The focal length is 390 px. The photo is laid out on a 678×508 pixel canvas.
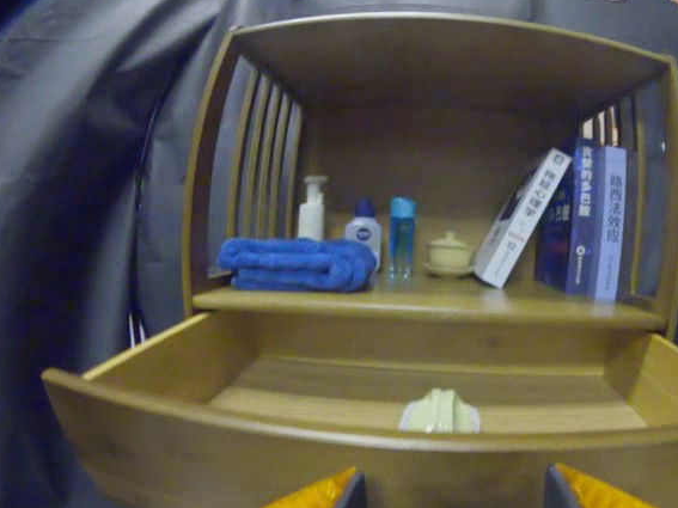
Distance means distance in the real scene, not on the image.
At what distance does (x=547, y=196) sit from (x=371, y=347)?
350mm

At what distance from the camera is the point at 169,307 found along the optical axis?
0.817 meters

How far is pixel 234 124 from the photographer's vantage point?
81.9 centimetres

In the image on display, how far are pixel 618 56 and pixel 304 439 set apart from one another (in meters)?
0.544

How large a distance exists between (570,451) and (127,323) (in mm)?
832

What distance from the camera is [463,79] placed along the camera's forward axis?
53.8cm

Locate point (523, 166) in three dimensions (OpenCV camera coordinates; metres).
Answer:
(0.331, -0.204, 0.672)

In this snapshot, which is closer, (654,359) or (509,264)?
(654,359)

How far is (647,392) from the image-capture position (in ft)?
0.959

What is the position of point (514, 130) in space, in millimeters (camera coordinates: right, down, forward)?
(314, -289, 675)

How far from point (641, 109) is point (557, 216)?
245 millimetres

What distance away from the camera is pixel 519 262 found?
668mm

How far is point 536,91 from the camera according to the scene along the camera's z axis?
527mm

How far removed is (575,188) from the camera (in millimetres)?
487

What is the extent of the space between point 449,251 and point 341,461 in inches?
20.04

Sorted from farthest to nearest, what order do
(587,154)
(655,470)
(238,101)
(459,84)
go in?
1. (238,101)
2. (459,84)
3. (587,154)
4. (655,470)

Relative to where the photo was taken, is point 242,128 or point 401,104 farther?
point 401,104

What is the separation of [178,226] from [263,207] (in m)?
0.303

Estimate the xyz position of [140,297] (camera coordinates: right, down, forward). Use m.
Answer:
(-0.467, 0.083, 0.820)

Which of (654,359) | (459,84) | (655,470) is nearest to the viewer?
(655,470)

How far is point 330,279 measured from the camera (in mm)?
441

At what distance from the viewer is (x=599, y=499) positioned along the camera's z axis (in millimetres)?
79

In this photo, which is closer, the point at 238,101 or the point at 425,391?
the point at 425,391
